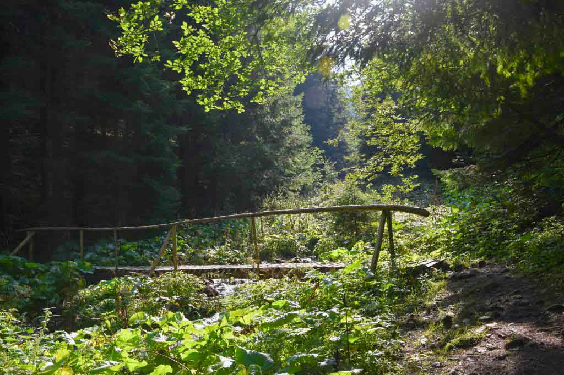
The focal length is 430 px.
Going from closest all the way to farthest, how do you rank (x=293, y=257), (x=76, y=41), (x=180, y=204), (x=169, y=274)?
(x=169, y=274) < (x=293, y=257) < (x=76, y=41) < (x=180, y=204)

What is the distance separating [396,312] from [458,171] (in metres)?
3.33

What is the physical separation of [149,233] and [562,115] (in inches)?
528

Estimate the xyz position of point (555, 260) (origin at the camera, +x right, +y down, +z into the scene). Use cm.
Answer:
(278, 74, 439)

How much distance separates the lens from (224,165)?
18.5m

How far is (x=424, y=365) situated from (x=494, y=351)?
50 centimetres

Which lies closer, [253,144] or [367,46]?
[367,46]

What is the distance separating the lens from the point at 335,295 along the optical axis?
430cm

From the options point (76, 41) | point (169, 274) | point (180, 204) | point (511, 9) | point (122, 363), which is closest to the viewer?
point (122, 363)

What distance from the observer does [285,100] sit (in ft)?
69.0

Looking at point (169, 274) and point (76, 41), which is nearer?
point (169, 274)

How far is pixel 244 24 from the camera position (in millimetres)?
7012

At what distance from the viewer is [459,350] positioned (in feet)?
10.5

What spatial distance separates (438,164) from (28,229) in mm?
20140

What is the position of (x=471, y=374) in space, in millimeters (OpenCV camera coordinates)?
(1244, 1226, 2826)

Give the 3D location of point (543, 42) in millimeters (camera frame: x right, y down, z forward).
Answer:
(2159, -1196, 3553)

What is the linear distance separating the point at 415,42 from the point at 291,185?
16667 mm

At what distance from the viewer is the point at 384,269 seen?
17.3 ft

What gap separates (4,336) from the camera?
4.99 metres

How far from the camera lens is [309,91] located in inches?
1831

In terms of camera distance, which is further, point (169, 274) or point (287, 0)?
point (169, 274)

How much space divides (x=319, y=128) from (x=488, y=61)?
41525 millimetres

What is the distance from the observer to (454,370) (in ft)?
9.57
